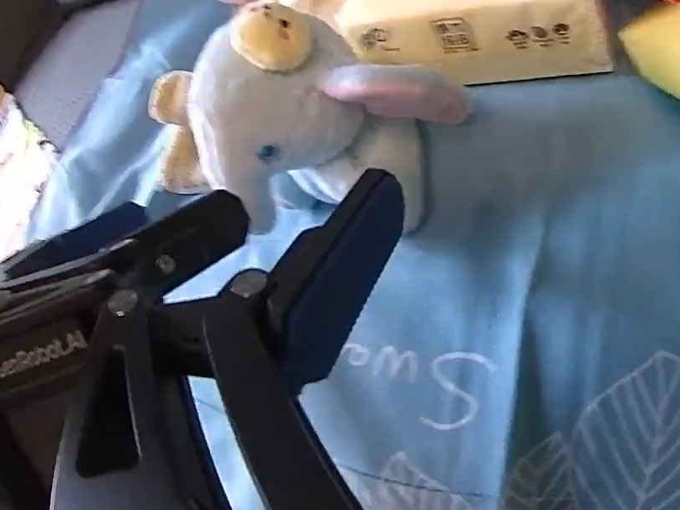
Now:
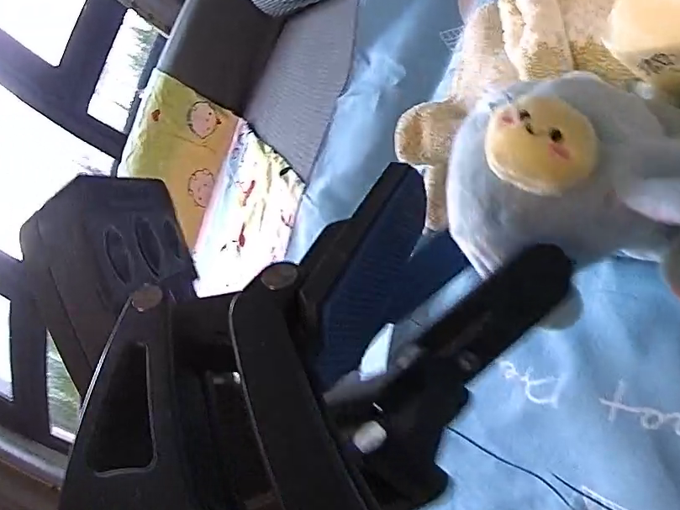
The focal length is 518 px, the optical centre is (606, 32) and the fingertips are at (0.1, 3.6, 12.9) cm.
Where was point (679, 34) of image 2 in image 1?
[391, 12]
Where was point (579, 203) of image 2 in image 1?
[289, 82]
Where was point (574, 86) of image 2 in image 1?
[304, 14]
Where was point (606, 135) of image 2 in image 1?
[318, 46]
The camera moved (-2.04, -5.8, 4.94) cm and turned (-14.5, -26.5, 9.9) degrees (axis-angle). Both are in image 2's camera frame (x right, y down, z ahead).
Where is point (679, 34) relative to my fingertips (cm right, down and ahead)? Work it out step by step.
Same point in image 1: (391, 12)
Lens distortion: small
Corrected for the turn = (391, 12) rotated by (14.5, 26.5, -9.9) degrees = (628, -102)
Parallax in y = -102 − 34 = -136 px
Pixels from centre = -102 − 32 = -134 px
Depth = (focal length × move down − pixels from centre × move ahead) / parallax = (518 × (-5.8) − (-134) × 4.94) / (-136) = (-3004.4 − (-661.96)) / (-136) = -2342.44 / (-136) = 17.2 cm
Right of the camera = (x − centre x) × depth / focal length = (679 − 606) × 17.2 / 518 = 2.4 cm
Down from the camera = (y − centre y) × depth / focal length = (34 − 32) × 17.2 / 518 = 0.1 cm
From the fingertips = (right, down, depth) − fingertips = (2.4, 0.1, 17.2) − (0.1, 3.6, 12.9) = (2.3, -3.5, 4.3) cm
Between the fingers? no
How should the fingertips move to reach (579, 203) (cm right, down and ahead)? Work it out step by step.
Same point in image 1: (289, 82)
Lens distortion: significant, but it mostly cancels in the depth
Corrected for the turn = (289, 82) rotated by (14.5, 26.5, -9.9) degrees = (562, -22)
Parallax in y = -22 − 203 = -225 px
Pixels from centre = -22 − 32 = -54 px
Depth = (focal length × move down − pixels from centre × move ahead) / parallax = (518 × (-5.8) − (-54) × 4.94) / (-225) = (-3004.4 − (-266.76)) / (-225) = -2737.64 / (-225) = 12.2 cm
Right of the camera ≈ -0.7 cm
Down from the camera ≈ 4.2 cm
From the fingertips = (right, down, depth) − fingertips = (-0.7, 4.2, 12.2) − (0.1, 3.6, 12.9) = (-0.8, 0.6, -0.7) cm
Between the fingers? yes
